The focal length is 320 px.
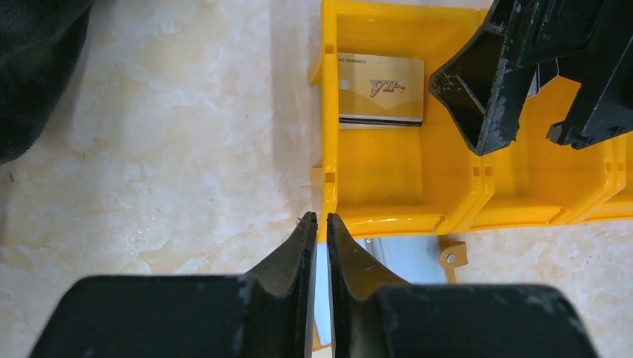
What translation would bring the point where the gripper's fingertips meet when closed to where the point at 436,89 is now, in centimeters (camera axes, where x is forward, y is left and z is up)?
(7.2, -7.9, 8.1)

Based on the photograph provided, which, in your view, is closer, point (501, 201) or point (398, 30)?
point (398, 30)

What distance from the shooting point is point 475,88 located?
181mm

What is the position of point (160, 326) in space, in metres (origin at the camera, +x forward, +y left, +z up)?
(0.031, 0.016, -0.014)

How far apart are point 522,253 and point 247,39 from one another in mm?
350

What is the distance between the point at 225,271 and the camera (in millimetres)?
287

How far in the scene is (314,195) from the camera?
0.983ft

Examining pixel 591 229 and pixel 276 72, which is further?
pixel 591 229

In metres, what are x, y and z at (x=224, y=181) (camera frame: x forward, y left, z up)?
(0.286, 0.086, -0.002)

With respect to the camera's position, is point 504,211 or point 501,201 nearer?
point 504,211

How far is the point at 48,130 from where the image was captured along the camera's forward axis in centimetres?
26.1

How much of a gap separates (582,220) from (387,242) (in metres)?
0.185

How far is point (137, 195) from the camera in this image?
10.77 inches

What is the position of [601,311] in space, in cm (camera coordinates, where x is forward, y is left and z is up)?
(35.5, -31.1, -14.7)

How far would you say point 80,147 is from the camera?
0.265m

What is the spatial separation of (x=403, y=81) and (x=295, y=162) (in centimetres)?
12.2

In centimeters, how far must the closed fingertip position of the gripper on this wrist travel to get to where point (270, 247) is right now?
15.8

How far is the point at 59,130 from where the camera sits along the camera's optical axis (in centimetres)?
26.2

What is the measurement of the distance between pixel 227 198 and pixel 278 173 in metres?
0.050

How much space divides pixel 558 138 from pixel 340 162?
0.174 metres

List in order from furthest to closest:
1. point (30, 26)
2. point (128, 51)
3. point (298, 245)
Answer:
1. point (128, 51)
2. point (30, 26)
3. point (298, 245)

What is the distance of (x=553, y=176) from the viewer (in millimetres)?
300

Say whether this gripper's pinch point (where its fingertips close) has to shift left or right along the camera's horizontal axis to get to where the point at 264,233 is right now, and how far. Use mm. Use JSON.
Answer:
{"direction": "left", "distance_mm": 52}

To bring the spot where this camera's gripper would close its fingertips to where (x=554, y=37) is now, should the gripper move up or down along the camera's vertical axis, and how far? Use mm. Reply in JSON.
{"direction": "up", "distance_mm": 78}

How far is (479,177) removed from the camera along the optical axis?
24.0 cm

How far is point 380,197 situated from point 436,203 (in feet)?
0.168

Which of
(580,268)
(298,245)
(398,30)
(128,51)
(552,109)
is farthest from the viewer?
(580,268)
